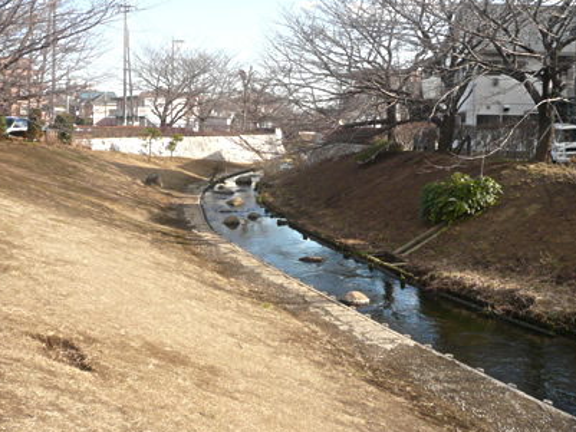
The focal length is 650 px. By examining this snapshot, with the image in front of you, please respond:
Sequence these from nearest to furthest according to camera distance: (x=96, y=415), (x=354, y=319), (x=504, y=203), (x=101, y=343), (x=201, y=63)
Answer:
1. (x=96, y=415)
2. (x=101, y=343)
3. (x=354, y=319)
4. (x=504, y=203)
5. (x=201, y=63)

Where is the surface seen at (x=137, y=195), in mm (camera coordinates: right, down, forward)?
(-5954, -806, 25689)

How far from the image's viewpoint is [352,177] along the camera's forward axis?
83.8ft

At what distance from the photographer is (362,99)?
66.6 feet

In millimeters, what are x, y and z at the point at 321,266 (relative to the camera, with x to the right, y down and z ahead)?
(829, 1247, 16340)

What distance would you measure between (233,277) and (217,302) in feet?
10.0

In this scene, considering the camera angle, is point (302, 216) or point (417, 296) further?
point (302, 216)

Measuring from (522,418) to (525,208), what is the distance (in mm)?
8410

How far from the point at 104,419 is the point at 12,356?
1.27 metres

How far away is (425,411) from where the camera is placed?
769cm

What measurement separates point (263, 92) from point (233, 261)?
8.06m

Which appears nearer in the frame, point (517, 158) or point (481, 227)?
point (481, 227)

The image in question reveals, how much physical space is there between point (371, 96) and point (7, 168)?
38.4 ft

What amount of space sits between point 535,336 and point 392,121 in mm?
12102

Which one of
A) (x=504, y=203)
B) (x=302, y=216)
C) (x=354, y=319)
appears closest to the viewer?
(x=354, y=319)

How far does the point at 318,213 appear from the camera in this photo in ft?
77.8

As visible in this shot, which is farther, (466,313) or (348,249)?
(348,249)

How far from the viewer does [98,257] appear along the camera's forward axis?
11.9 meters

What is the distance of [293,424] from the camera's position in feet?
20.1

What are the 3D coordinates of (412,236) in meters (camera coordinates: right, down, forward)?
(3.31, 0.52, 17.20)

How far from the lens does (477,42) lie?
16584mm

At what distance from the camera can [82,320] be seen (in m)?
7.66

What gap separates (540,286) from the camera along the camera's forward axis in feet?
40.2
